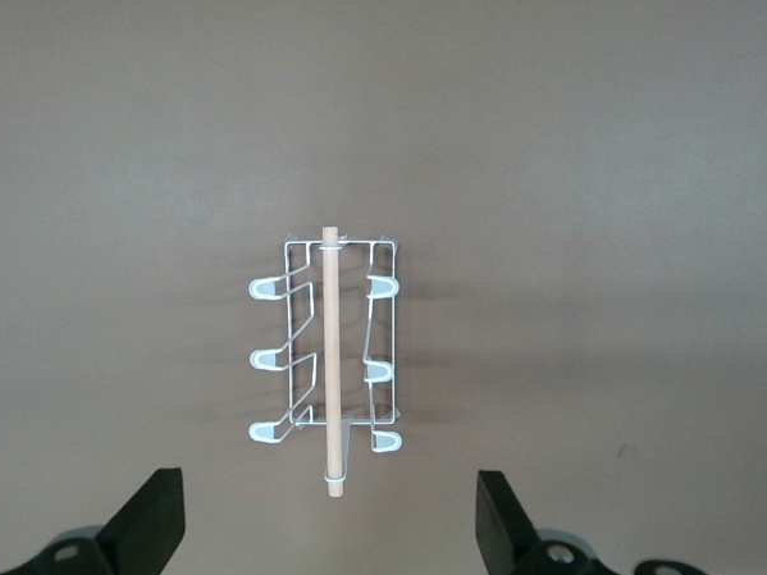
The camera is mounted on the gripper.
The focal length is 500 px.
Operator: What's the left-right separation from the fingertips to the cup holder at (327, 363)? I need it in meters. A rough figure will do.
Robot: Estimate: 0.02 meters left.
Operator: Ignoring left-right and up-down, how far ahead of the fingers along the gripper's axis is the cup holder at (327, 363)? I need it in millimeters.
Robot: The cup holder at (327, 363): 281 millimeters.
